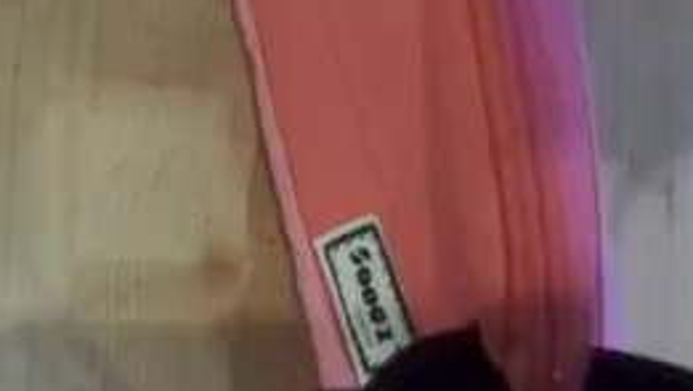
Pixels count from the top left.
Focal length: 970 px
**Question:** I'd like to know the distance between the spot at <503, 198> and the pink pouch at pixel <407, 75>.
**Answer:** 0.034m

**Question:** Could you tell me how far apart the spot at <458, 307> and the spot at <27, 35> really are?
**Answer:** 0.158m

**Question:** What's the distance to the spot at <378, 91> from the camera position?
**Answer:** 0.203m

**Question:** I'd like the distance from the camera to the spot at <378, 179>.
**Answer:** 0.203m

